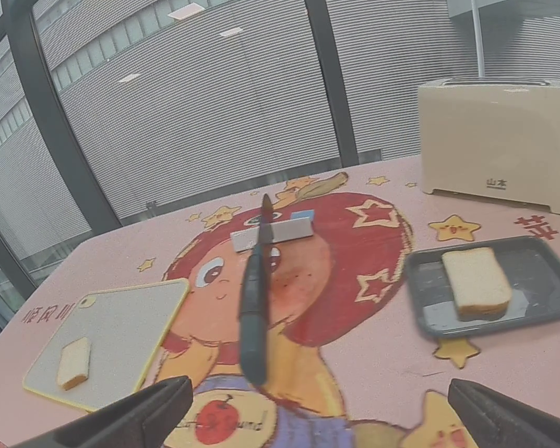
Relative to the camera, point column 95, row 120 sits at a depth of 136.3 cm.
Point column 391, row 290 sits 24.7 cm from the camera.
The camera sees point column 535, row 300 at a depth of 16.7 cm.
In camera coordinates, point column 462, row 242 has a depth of 26.7 cm.
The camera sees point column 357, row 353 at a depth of 19.9 cm.
